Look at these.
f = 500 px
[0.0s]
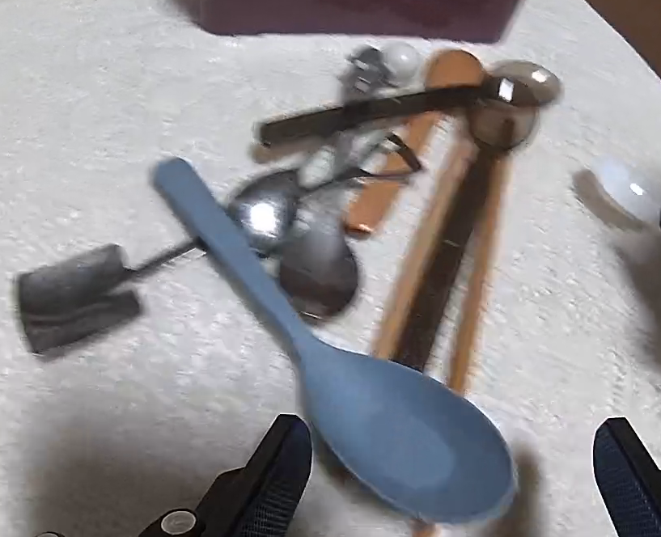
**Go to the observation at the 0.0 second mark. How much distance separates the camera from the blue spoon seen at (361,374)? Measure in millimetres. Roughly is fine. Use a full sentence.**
In camera coordinates, the blue spoon seen at (361,374) has a depth of 133mm.

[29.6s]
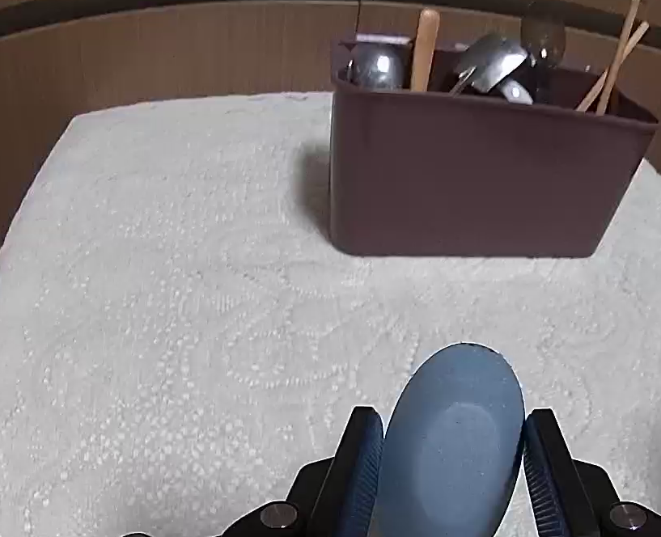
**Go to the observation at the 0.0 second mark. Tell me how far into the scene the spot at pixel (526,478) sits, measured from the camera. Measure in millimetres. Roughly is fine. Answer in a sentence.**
The camera's distance to the spot at pixel (526,478) comes out to 129mm.

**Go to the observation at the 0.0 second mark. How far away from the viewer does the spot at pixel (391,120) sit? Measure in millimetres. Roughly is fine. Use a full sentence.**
Looking through the camera, the spot at pixel (391,120) is about 203mm away.

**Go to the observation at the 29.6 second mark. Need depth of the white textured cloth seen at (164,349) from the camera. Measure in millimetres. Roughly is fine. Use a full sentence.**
Looking through the camera, the white textured cloth seen at (164,349) is about 236mm away.

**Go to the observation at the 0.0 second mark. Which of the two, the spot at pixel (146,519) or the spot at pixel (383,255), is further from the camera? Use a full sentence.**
Between the spot at pixel (383,255) and the spot at pixel (146,519), the one that lies farther from the camera is the spot at pixel (383,255).

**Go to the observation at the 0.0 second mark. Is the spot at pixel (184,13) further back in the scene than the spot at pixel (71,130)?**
yep

